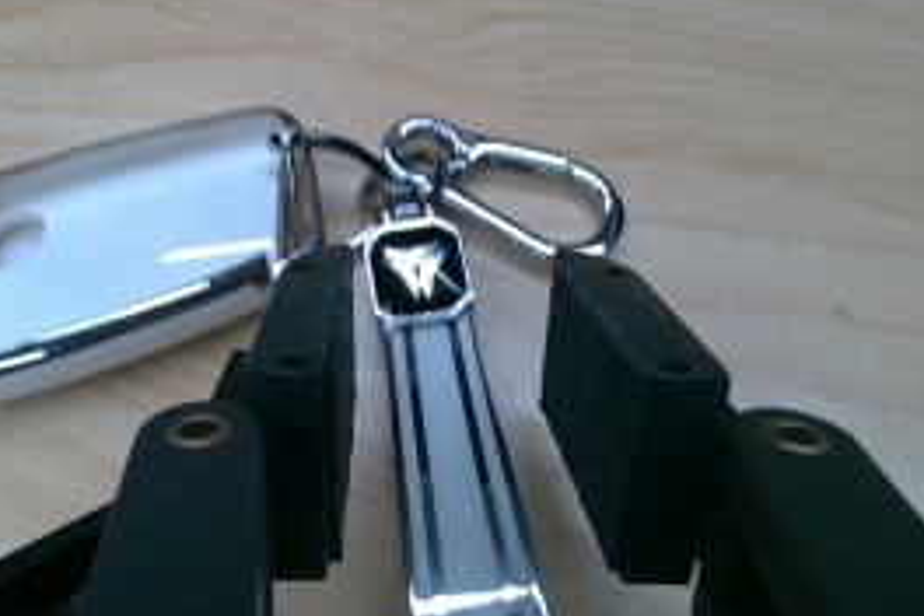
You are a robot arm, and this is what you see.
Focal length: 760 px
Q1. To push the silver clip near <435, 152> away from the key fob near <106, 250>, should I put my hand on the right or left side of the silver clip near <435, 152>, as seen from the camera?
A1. left

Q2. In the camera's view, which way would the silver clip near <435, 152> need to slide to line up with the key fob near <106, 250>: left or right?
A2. left

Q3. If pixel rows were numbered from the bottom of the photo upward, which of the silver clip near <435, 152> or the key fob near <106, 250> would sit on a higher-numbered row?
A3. the silver clip

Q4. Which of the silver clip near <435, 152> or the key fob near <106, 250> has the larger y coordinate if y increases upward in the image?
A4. the silver clip

